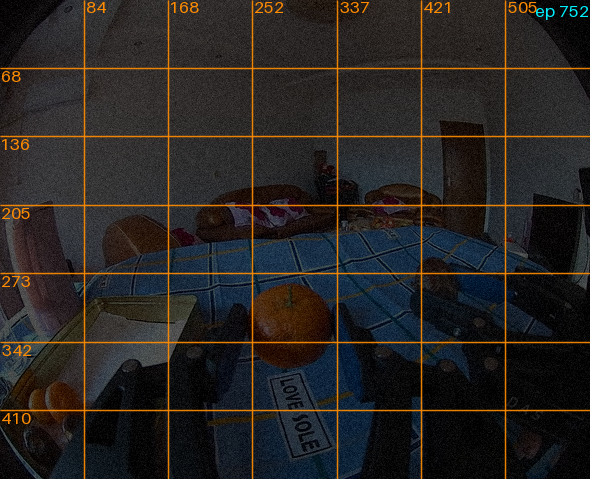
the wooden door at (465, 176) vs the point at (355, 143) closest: the wooden door at (465, 176)
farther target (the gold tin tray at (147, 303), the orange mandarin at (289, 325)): the gold tin tray
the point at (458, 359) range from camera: 17cm
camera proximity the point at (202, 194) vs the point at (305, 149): the point at (202, 194)
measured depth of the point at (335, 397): 17cm
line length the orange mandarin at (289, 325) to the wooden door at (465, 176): 443cm
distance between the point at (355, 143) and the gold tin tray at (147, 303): 448cm
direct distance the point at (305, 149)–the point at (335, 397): 448cm
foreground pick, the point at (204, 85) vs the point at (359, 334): the point at (359, 334)
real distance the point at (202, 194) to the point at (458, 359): 288cm
